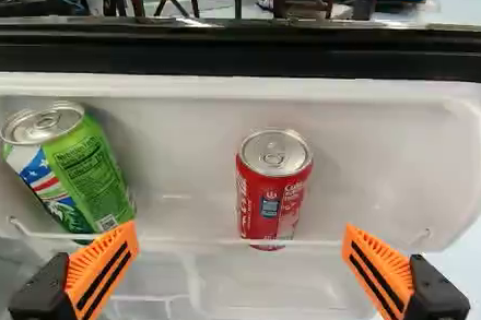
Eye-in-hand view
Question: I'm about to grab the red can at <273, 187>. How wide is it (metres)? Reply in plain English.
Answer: The estimated width of the red can at <273, 187> is 0.051 m.

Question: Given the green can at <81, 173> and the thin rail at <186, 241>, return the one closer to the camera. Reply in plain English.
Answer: When the green can at <81, 173> and the thin rail at <186, 241> are compared by distance to the camera, the closer is the green can.

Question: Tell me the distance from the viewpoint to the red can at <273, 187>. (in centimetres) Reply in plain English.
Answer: The red can at <273, 187> has a depth from the camera of 18.0 cm.

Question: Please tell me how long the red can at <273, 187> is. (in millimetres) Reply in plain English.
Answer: Lengthwise, the red can at <273, 187> comes in at around 90 mm.

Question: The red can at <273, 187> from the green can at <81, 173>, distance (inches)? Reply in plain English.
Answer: A straight line from the red can at <273, 187> to the green can at <81, 173> would be 5.5 in long.

